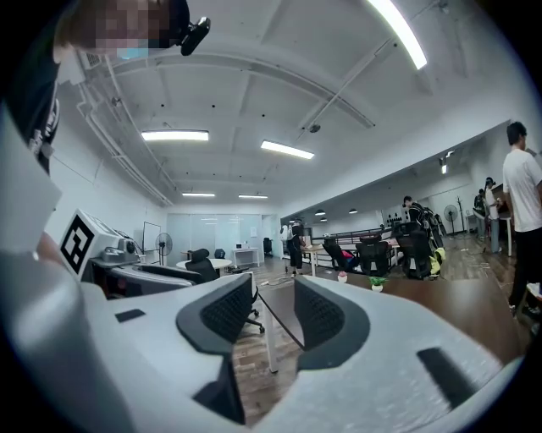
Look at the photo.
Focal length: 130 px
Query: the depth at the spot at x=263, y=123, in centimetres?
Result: 269.5 centimetres
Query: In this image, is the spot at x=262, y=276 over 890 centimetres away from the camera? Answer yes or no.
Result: No
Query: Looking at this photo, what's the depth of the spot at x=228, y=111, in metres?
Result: 2.219 metres
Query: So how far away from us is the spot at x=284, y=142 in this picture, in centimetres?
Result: 338.6 centimetres
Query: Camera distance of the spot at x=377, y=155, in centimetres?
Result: 228.8 centimetres
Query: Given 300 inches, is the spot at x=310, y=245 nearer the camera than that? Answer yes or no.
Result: Yes
